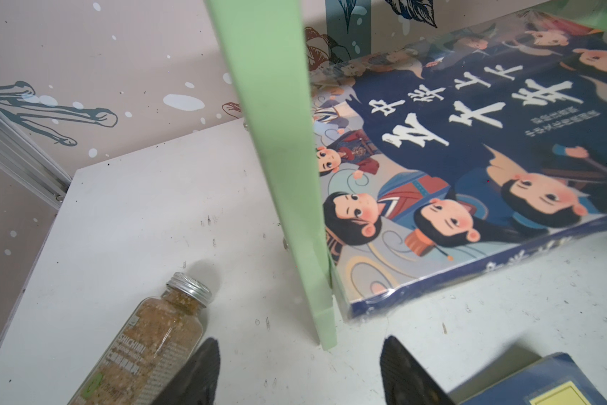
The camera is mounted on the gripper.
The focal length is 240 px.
Does the hand show up to the left of the cover at (549, 397) in the frame? Answer: Yes
is the cover at (549, 397) down or up from the large cartoon book at (480, 131) in the photo? one word answer Answer: Down
If the gripper wants to steer clear of the spice jar at (146, 355), which way should it move laterally? Answer: Right
The large cartoon book at (480, 131) is fixed in place; which horizontal direction should the spice jar at (146, 355) be shifted to reach it? Answer: Right
With respect to the picture, does the spice jar at (146, 355) head down or up to reach the large cartoon book at (480, 131)? Answer: Up
